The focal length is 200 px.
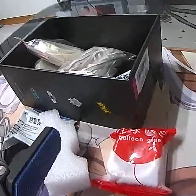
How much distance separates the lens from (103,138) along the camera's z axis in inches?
7.99

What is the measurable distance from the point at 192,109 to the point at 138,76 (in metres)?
0.082

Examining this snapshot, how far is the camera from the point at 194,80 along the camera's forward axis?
220 millimetres

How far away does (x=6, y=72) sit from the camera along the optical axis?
225mm

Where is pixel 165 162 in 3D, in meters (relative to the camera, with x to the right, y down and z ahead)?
(0.055, 0.057, 0.154)

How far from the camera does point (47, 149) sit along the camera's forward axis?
0.103 meters

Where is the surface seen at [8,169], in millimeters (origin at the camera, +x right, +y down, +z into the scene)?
(-42, 33, 78)

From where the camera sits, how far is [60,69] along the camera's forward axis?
0.234m

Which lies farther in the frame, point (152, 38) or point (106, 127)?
point (106, 127)

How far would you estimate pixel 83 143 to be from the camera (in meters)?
0.206

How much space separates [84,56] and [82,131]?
0.313 feet

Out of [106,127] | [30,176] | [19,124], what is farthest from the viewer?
[19,124]

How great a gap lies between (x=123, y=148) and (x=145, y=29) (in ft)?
0.487

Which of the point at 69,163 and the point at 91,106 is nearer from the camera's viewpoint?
the point at 69,163

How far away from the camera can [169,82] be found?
230mm

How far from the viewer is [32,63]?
270 mm

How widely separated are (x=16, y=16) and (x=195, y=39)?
2119mm

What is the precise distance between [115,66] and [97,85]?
8.8 cm

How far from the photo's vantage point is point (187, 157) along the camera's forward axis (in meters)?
0.161

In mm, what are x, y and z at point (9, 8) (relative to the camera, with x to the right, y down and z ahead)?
(-1056, -946, 1890)

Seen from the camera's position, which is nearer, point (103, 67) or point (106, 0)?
point (103, 67)

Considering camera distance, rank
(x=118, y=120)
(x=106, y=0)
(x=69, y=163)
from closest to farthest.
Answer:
(x=69, y=163) < (x=118, y=120) < (x=106, y=0)

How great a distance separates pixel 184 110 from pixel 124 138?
0.079 metres
